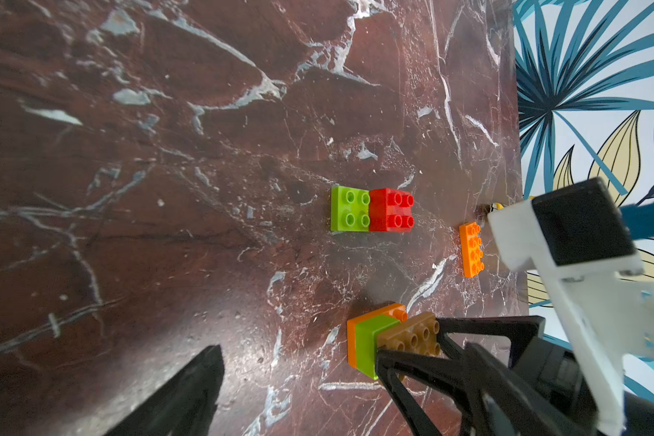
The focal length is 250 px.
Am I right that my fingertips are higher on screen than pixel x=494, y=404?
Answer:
Yes.
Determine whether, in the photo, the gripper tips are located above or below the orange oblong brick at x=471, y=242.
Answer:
Below.
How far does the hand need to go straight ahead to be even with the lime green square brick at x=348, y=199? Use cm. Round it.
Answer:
Around 11 cm.
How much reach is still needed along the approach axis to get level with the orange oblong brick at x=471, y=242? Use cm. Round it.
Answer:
Around 21 cm.
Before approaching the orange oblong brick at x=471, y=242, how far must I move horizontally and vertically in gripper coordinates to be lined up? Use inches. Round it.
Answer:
Right 7 in, down 3 in.
